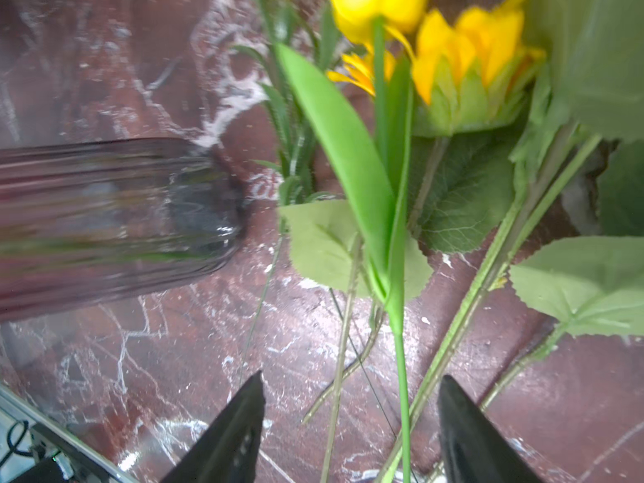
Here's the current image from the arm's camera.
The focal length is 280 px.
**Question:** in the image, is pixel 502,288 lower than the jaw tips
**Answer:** no

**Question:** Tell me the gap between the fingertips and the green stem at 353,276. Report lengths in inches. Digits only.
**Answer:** 2.8

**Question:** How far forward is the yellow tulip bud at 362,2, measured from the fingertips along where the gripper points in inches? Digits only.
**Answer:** 2.1

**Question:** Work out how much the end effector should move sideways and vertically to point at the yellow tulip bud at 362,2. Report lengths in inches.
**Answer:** right: 0.1 / up: 4.3

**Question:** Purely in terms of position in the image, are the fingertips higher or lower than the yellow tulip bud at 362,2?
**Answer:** lower

